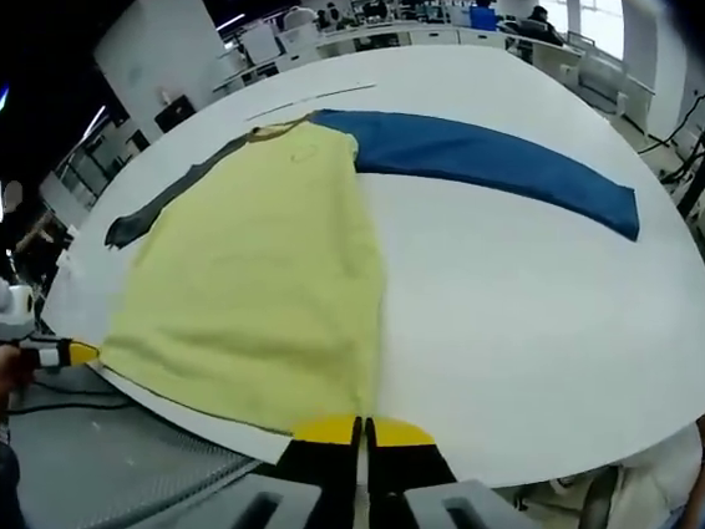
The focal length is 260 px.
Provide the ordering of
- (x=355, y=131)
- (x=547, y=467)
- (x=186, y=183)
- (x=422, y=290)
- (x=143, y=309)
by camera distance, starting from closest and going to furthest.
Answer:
(x=547, y=467), (x=422, y=290), (x=143, y=309), (x=355, y=131), (x=186, y=183)

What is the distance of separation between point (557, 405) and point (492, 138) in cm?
26.8

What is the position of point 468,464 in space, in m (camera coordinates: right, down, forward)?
(0.061, 0.102, 0.097)

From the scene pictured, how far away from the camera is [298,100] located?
49.2 cm

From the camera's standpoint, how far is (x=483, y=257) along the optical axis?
0.542ft

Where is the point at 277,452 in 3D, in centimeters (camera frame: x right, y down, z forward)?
(-4.4, 10.5, 11.6)

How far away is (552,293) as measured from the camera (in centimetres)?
13.6

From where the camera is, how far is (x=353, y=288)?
6.66 inches

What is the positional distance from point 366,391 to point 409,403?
26 mm

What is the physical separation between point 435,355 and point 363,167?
0.633ft

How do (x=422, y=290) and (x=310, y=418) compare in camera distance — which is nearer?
(x=310, y=418)

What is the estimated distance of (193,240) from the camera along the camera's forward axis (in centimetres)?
26.0

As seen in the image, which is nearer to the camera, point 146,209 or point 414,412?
point 414,412

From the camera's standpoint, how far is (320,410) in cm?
12.3

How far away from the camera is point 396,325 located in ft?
0.504

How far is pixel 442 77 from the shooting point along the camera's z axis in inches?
16.27

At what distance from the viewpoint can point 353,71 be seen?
0.558 metres

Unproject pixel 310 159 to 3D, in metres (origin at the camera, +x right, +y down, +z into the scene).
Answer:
(-0.048, -0.121, 0.283)

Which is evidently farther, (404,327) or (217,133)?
(217,133)

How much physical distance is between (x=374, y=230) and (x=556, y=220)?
0.501 feet

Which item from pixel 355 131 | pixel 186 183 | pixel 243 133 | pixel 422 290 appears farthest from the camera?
pixel 243 133

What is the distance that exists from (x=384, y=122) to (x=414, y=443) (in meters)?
0.340

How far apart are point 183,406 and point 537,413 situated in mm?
236
